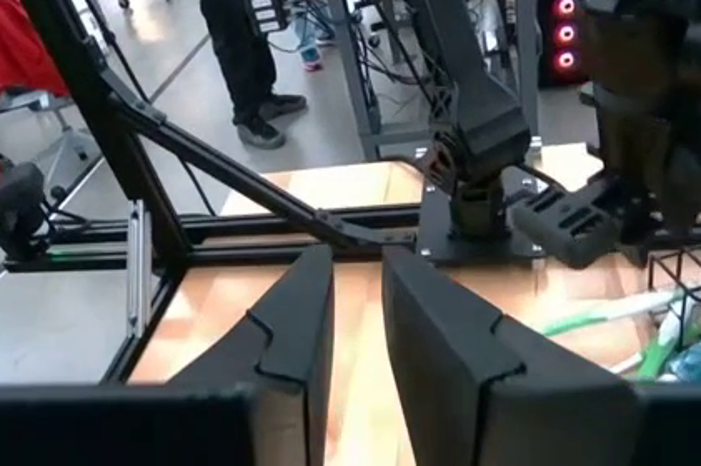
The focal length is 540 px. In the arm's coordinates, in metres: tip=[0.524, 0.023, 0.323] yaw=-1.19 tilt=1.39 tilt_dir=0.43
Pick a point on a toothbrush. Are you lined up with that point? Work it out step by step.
Toothbrush: at (626, 307)
Where the gripper would land, going straight down: below the picture
Offset right in the picture ≈ 0.167 m
Offset up in the picture ≈ 0.225 m
Picture right, in the arm's axes = (cos(yaw), sin(yaw)) = (cos(-1.19), sin(-1.19)) = (0.372, -0.928)
Picture up, in the arm's axes = (-sin(yaw), cos(yaw)) = (0.928, 0.372)
Move = offset right × picture right + offset up × picture up = 0.167 × (0.372, -0.928) + 0.225 × (0.928, 0.372) = (0.271, -0.071) m
New position = tip + move = (0.524, 0.023) + (0.271, -0.071) = (0.795, -0.048) m
Distance to move = √(0.271² + (-0.071)²) = 0.280 m
Lined up (within 0.02 m)? 0.280 ≥ 0.02, so no
